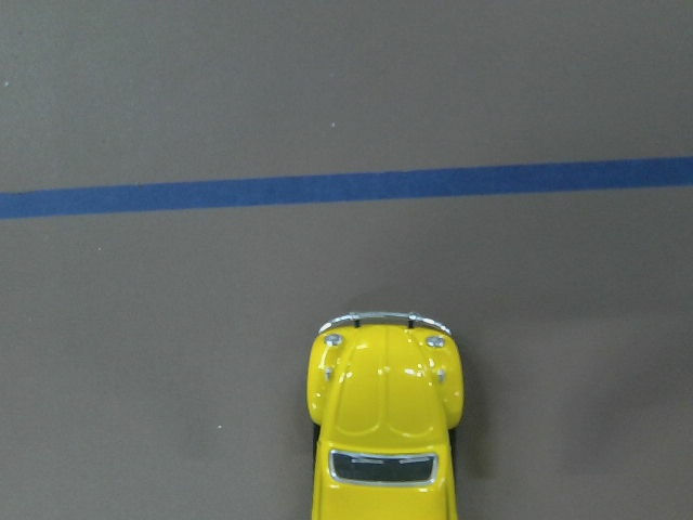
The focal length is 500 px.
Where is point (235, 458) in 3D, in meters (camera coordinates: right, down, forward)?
(-0.038, 0.068, 0.174)

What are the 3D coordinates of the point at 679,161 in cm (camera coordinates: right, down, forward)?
(11.4, -3.4, 17.1)

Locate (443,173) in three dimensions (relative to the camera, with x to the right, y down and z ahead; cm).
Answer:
(3.4, -3.1, 17.6)

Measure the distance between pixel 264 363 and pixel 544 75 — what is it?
0.461 ft

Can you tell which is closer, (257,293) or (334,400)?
(334,400)

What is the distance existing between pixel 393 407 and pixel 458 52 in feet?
0.41

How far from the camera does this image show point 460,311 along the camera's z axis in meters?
0.17

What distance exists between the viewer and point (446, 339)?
0.16 metres

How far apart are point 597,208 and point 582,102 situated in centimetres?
3.7

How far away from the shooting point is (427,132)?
17.7 centimetres

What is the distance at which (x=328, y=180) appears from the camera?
178mm

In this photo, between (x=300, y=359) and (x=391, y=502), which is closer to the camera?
(x=391, y=502)

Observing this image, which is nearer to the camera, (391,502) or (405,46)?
(391,502)

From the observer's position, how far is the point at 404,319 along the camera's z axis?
0.17m

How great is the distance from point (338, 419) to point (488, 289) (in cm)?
6.8

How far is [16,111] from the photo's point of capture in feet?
0.61

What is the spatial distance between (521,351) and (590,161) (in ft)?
0.23

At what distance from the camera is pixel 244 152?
18.0 centimetres

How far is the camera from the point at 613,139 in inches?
6.82

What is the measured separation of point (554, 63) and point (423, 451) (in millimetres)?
138

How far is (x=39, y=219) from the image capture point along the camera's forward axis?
0.18m
